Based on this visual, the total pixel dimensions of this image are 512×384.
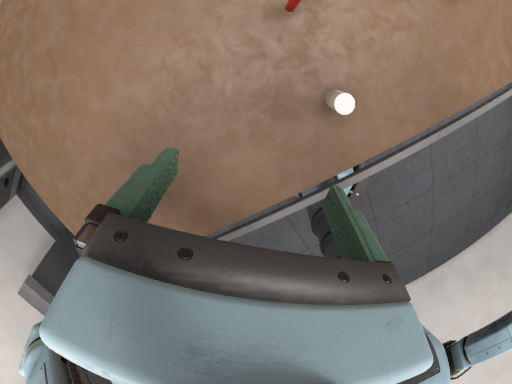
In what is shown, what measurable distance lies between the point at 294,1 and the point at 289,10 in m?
0.055

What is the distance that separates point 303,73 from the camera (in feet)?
1.070

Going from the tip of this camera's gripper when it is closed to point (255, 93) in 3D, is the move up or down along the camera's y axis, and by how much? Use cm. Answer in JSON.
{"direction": "up", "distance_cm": 16.0}

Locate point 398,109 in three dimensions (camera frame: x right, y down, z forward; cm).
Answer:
(28.5, -16.5, 34.8)

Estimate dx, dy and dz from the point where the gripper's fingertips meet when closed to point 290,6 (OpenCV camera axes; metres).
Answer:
(0.052, -0.267, 0.086)

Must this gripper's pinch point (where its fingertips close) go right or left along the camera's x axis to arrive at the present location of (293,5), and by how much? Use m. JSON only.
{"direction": "right", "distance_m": 0.055}

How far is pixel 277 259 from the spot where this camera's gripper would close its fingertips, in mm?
93

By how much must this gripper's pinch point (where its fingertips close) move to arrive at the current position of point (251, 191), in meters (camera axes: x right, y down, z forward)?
(-0.009, 0.008, 0.305)

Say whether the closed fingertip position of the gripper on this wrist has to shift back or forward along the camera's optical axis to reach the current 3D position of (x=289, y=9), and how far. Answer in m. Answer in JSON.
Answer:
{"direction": "forward", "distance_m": 0.101}

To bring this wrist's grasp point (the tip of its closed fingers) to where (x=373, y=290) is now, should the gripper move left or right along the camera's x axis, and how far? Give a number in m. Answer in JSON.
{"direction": "right", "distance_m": 0.040}

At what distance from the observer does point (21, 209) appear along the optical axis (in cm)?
133.2

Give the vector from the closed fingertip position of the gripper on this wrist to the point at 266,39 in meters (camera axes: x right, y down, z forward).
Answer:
(0.018, -0.240, 0.143)

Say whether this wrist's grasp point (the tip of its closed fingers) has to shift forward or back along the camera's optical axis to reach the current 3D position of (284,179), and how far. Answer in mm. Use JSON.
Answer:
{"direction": "forward", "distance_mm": 288}

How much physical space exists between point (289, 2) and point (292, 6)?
1.1 cm

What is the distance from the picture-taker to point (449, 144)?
3.822ft

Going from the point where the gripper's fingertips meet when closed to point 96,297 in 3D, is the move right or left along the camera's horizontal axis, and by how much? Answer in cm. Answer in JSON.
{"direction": "left", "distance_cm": 3.6}

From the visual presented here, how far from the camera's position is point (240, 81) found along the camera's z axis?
336 mm

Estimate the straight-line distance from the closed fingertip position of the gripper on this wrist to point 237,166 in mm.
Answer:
278

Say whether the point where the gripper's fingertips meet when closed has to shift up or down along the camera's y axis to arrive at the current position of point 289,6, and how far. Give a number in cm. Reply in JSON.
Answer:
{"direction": "up", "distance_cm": 26.9}
